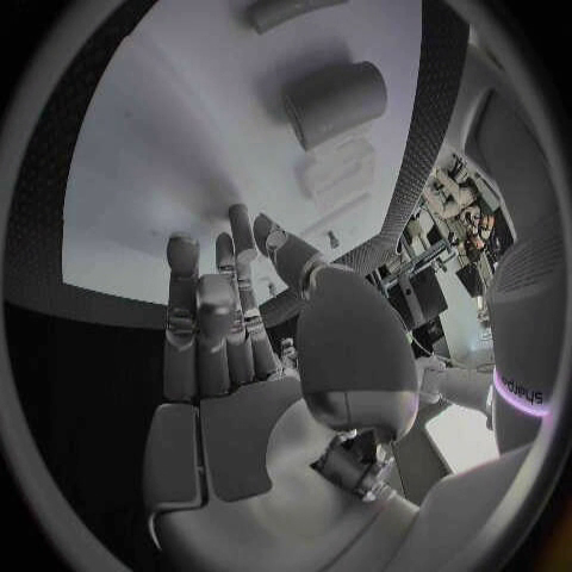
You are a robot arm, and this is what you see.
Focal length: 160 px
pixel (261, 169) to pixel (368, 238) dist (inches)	11.6
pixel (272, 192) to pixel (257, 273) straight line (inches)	5.3
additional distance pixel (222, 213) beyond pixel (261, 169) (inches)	0.8
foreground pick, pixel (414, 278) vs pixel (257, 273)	pixel (257, 273)
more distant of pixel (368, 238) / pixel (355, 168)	pixel (368, 238)
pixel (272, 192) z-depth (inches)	5.6
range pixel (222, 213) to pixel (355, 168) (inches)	5.5
